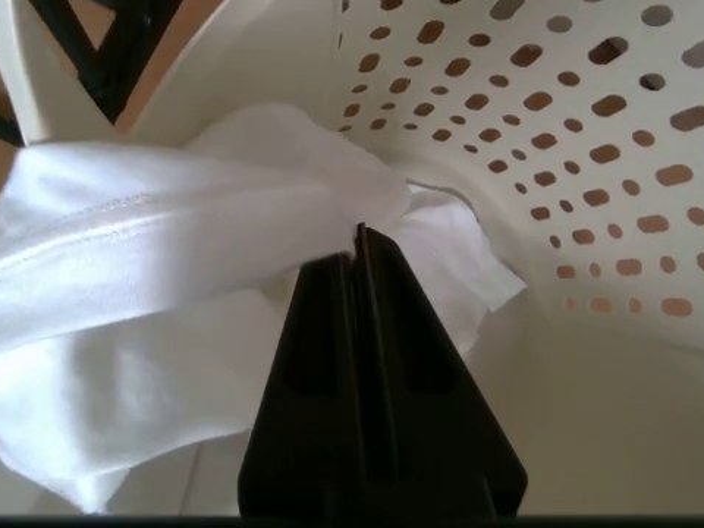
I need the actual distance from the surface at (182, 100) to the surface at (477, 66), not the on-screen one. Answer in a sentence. My estimate is 22 centimeters.
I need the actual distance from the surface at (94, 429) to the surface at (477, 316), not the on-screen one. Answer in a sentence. My estimate is 42 centimeters.
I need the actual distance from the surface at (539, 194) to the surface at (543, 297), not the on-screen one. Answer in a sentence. My estimate is 11 centimeters.
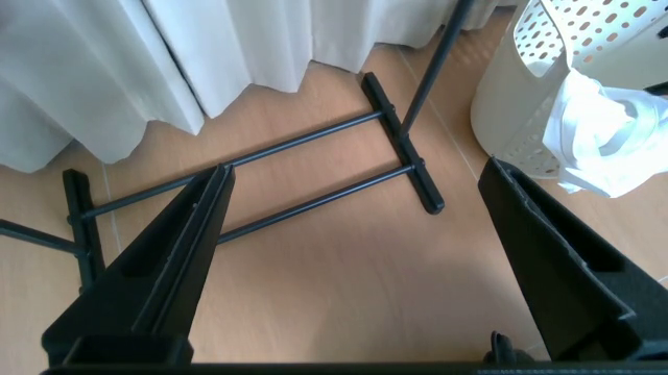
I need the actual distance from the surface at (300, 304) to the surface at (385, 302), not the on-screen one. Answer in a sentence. My estimate is 18 centimeters.
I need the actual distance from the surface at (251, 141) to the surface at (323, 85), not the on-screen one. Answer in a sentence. My estimate is 24 centimeters.
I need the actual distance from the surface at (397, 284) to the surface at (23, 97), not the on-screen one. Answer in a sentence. My estimate is 79 centimeters.
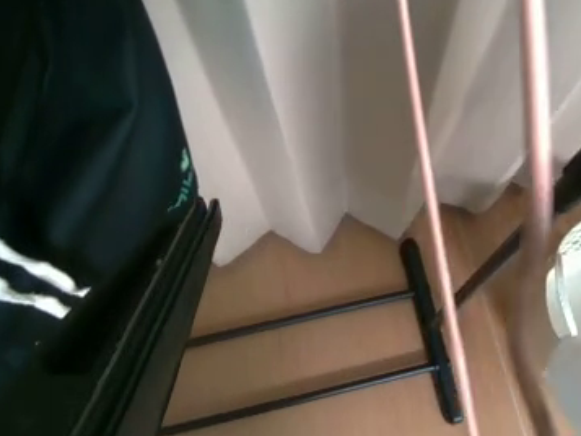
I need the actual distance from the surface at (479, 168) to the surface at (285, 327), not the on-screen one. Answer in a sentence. My estimate is 52 centimeters.
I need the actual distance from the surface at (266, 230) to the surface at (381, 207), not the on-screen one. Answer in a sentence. My estimate is 25 centimeters.
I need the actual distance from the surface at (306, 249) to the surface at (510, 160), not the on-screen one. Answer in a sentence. My estimate is 47 centimeters.
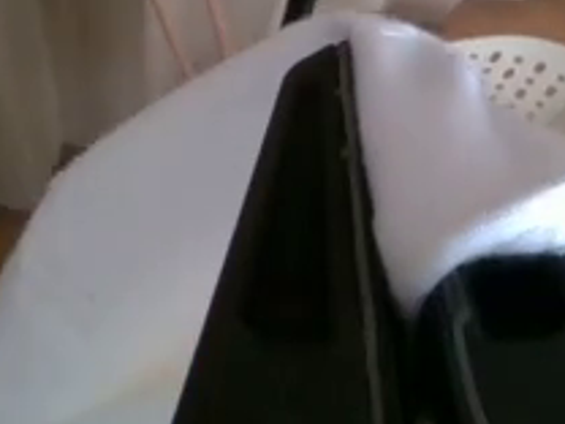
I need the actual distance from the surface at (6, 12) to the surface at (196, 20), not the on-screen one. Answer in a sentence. My estimate is 32 centimeters.
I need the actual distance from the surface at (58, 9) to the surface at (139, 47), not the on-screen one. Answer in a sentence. My estimate is 11 centimeters.
